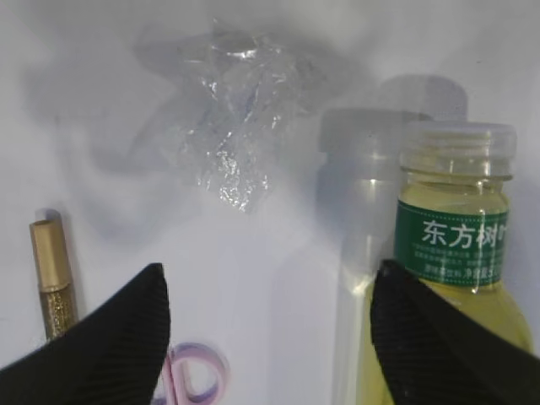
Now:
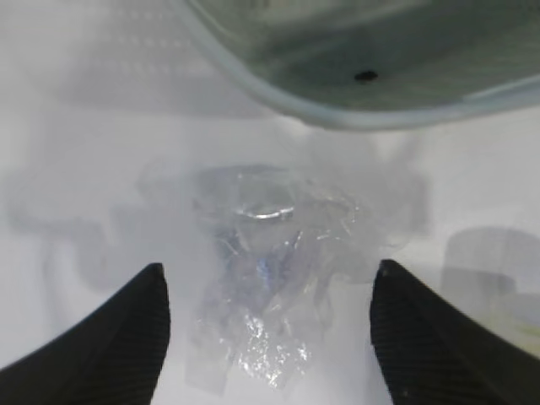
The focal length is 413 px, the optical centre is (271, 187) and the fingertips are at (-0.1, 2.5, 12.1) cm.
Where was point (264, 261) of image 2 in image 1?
[234, 96]
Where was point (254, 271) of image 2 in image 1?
[226, 106]
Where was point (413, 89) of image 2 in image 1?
out of view
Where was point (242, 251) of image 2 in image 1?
[217, 86]
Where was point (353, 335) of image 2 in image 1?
[302, 161]
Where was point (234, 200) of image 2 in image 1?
[210, 40]
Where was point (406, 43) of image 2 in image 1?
out of view
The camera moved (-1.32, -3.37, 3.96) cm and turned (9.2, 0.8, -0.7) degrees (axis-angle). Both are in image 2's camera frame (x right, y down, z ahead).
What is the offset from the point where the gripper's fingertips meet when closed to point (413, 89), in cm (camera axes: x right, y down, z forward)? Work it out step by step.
Match in image 1: out of view, so can't triangulate
Depth ≈ 14.6 cm
Right of the camera = (x − centre x) × depth / focal length = (413 − 271) × 14.6 / 413 = 5.0 cm
Down from the camera = (y − centre y) × depth / focal length = (89 − 187) × 14.6 / 413 = -3.5 cm
Offset = (right, down, depth) − fingertips = (5.0, -3.5, 14.6) − (-0.1, 2.5, 12.1) = (5.1, -6.0, 2.5) cm
If I closed now, would that point be between the fingertips? no
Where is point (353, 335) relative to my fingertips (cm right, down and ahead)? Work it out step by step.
Match in image 1: (302, 161)
Lens distortion: small
Without the rotation = (302, 161) rotated by (-9.2, -0.8, 0.7) degrees = (296, 228)
Disparity in y = 228 − 335 = -107 px
Pixels from centre = 228 − 187 = 41 px
Depth = (focal length × move down − pixels from centre × move ahead) / disparity = (413 × (-3.37) − 41 × 3.96) / (-107) = (-1391.81 − 162.36) / (-107) = -1554.17 / (-107) = 14.5 cm
Right of the camera = (x − centre x) × depth / focal length = (353 − 271) × 14.5 / 413 = 2.9 cm
Down from the camera = (y − centre y) × depth / focal length = (335 − 187) × 14.5 / 413 = 5.2 cm
Offset = (right, down, depth) − fingertips = (2.9, 5.2, 14.5) − (-0.1, 2.5, 12.1) = (3.0, 2.7, 2.4) cm
If I closed now, would that point be between the fingertips? no
